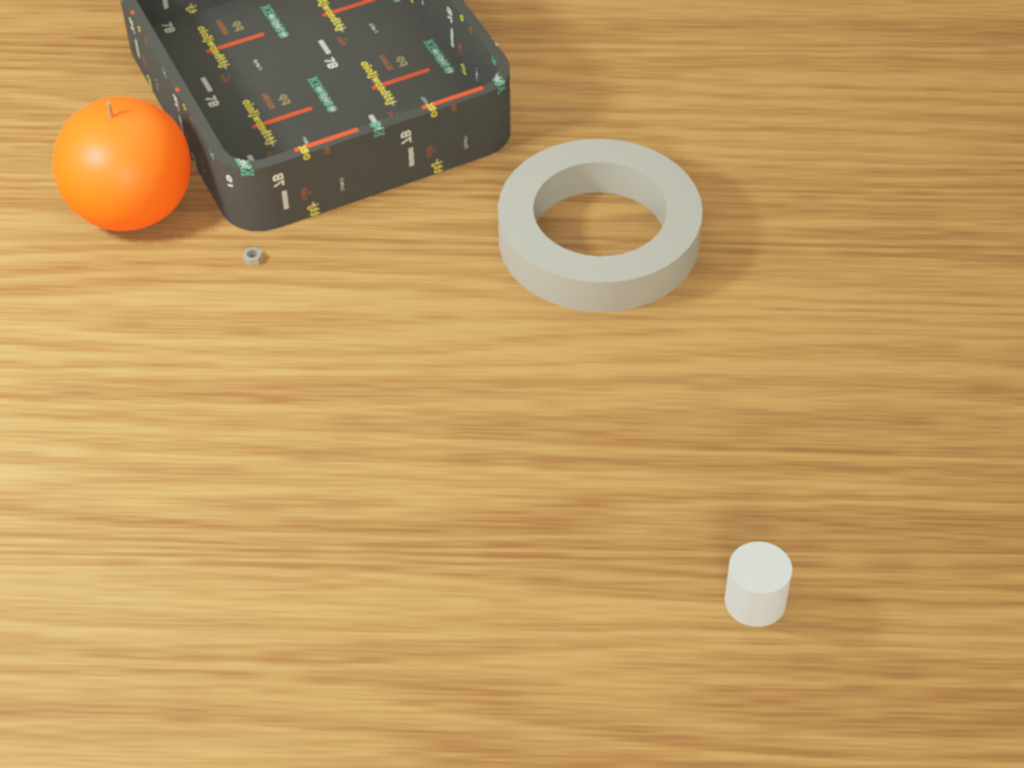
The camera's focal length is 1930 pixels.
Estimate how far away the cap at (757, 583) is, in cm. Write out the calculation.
Actual span ≈ 4.0 cm
Endpoints: (750, 625), (764, 543)
Span in pixels = sqrt((764 - 750)^2 + (625 - 543)^2) = 83 px
Depth = focal length * actual span / span in pixels = 1930 * 4.0 / 83 = 93.0 cm
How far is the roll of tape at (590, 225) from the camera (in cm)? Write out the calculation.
Actual span ≈ 11.3 cm
Endpoints: (499, 225), (700, 225)
Span in pixels = 700 - 499 = 201 px
Depth = focal length * actual span / span in pixels = 1930 * 11.3 / 201 = 108.5 cm
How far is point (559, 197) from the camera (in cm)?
112.8
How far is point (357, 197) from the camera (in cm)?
113.0
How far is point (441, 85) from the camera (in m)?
1.193
